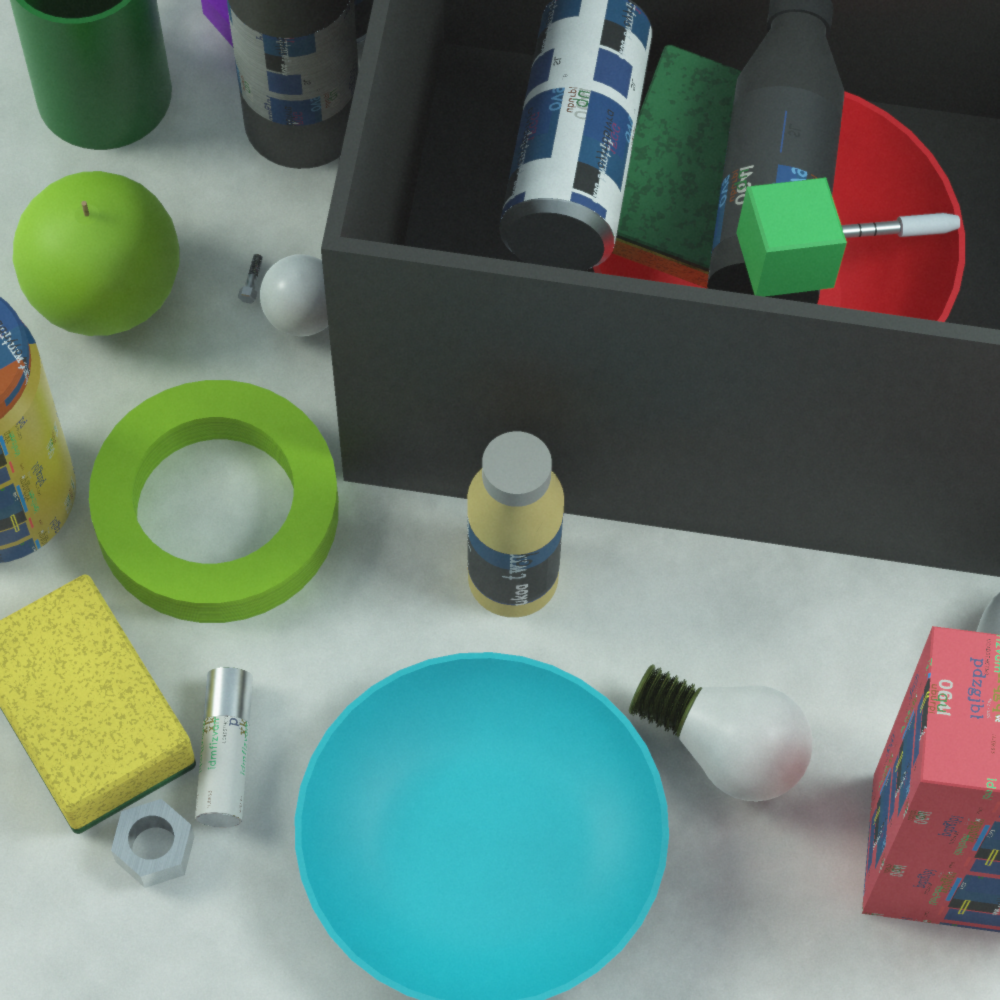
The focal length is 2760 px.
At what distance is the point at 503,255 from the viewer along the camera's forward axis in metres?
1.373

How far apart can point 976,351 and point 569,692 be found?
256mm

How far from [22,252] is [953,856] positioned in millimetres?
518

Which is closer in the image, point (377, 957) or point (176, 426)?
point (377, 957)

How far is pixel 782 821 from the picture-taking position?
4.108ft

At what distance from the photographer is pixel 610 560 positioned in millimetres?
1306

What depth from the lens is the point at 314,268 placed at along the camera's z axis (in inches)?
52.30

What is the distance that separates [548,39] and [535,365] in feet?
0.621

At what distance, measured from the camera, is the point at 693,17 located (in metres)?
1.371

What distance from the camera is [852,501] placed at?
4.121 ft

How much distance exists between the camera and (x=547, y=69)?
4.193ft

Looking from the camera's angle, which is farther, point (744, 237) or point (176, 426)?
point (176, 426)

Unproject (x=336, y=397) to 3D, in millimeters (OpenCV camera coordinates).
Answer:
(-74, -46, 1243)

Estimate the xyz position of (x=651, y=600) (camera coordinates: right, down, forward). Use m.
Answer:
(0.071, 0.047, 1.298)

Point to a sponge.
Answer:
(677,166)

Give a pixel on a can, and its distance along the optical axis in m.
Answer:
(576, 133), 1.251 m

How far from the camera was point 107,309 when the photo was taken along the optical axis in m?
1.306

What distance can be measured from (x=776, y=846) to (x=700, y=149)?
327mm
